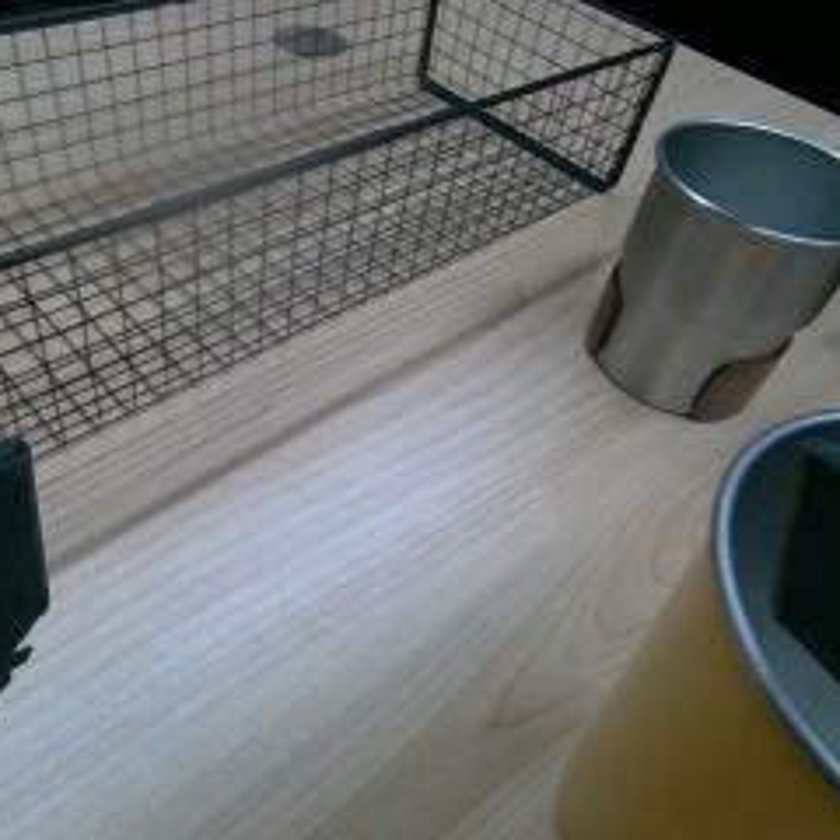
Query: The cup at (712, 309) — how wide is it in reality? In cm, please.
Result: My estimate is 6.6 cm.
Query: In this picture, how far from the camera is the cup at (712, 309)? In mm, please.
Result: 254 mm, roughly.
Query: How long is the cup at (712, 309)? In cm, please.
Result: Probably 10.7 cm.
